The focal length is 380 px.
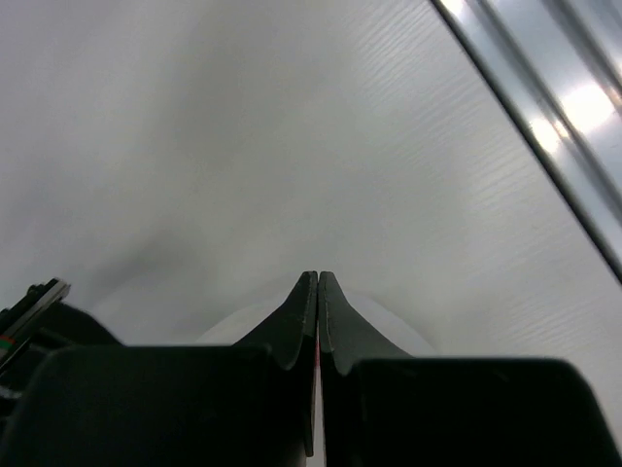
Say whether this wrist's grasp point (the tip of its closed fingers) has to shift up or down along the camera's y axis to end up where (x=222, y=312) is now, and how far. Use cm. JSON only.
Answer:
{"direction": "down", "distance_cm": 4.4}

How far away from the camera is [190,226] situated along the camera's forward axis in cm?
29.9

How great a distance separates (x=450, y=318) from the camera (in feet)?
0.822

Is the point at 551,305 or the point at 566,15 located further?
the point at 551,305

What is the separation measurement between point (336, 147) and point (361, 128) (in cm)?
2.0

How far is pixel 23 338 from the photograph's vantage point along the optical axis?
0.550ft

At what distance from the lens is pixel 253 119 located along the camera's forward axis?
0.267 metres

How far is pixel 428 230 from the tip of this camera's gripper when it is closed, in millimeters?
121

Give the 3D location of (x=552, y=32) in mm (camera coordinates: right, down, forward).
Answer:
(129, -110, 205)

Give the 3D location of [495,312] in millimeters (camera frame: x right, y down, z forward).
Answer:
(115, 50, 241)

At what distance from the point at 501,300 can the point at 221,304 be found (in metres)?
0.204

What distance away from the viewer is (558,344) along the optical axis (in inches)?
9.19

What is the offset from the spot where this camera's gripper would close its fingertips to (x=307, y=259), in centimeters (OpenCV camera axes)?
(-0.7, -0.1, 12.4)

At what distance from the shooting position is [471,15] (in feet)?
0.707

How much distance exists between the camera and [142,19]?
28.1 cm

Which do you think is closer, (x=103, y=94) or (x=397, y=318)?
(x=397, y=318)

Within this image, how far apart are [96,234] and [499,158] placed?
1.057 ft

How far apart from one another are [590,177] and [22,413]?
0.850 feet

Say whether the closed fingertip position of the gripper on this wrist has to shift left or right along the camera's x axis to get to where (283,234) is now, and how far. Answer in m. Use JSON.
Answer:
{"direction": "left", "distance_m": 0.025}

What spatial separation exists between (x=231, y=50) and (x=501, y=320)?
0.256 metres

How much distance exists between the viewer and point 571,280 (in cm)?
22.5

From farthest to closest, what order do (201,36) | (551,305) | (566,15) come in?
(201,36) > (551,305) > (566,15)

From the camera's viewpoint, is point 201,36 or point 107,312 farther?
point 107,312

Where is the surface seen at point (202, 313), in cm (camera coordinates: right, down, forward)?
(-9.3, 6.5, 31.0)

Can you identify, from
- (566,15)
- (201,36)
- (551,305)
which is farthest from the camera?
(201,36)

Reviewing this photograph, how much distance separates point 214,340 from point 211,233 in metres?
0.089

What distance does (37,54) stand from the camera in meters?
0.316
